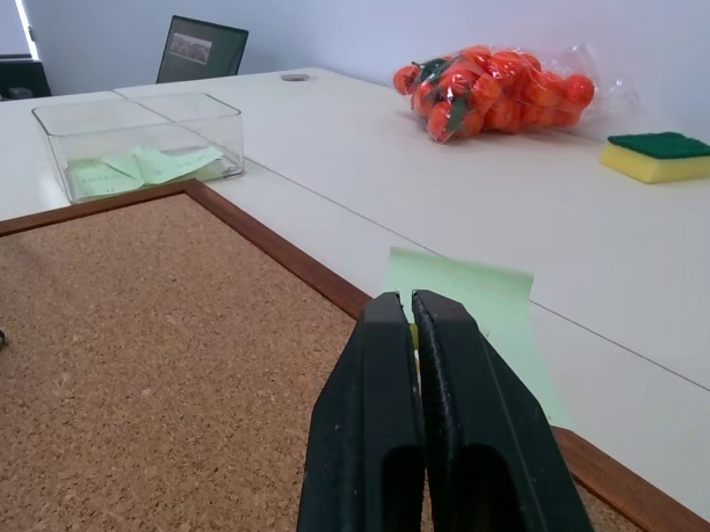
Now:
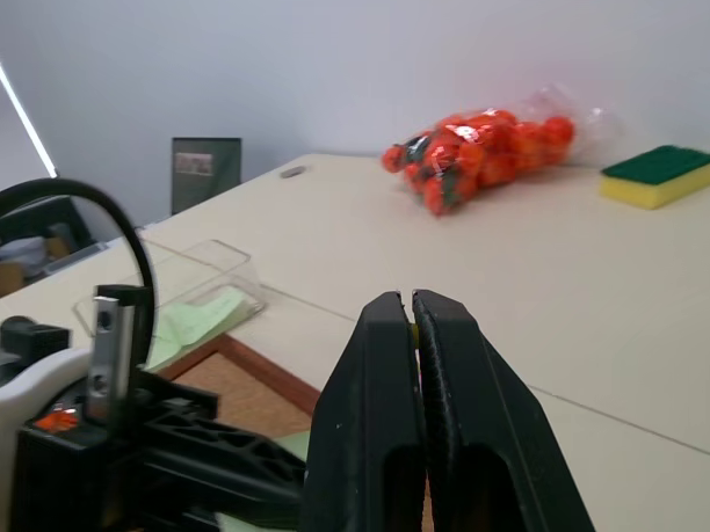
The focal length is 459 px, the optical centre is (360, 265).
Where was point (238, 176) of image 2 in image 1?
[235, 71]
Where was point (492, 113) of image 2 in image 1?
[519, 53]
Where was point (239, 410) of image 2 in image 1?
[198, 242]
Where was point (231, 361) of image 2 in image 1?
[197, 202]
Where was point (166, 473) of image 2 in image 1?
moved
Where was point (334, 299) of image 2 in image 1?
[317, 183]
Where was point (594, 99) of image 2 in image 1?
[620, 68]
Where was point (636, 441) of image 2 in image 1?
[600, 348]
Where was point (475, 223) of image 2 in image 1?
[473, 156]
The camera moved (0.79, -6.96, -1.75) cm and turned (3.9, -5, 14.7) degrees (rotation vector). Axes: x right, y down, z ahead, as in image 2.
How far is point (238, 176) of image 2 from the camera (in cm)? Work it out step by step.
In image 1: (235, 71)
Lens distortion: small
Corrected for the turn = (235, 71) rotated by (-3.9, 5, -14.7) degrees = (240, 141)
Shift in y = 141 - 176 = -35 px
Pixels from centre = 141 - 265 = -124 px
Depth = (focal length * move down - pixels from centre * move ahead) / shift = (459 * (-6.96) - (-124) * (-1.75)) / (-35) = (-3194.64 - 217) / (-35) = -3411.64 / (-35) = 97.5 cm
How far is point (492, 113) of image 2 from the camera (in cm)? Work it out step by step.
In image 1: (519, 53)
Lens distortion: small
Corrected for the turn = (519, 53) rotated by (-3.9, 5, -14.7) degrees = (503, 46)
Shift in y = 46 - 113 = -67 px
Pixels from centre = 46 - 265 = -219 px
Depth = (focal length * move down - pixels from centre * move ahead) / shift = (459 * (-6.96) - (-219) * (-1.75)) / (-67) = (-3194.64 - 383.25) / (-67) = -3577.89 / (-67) = 53.4 cm
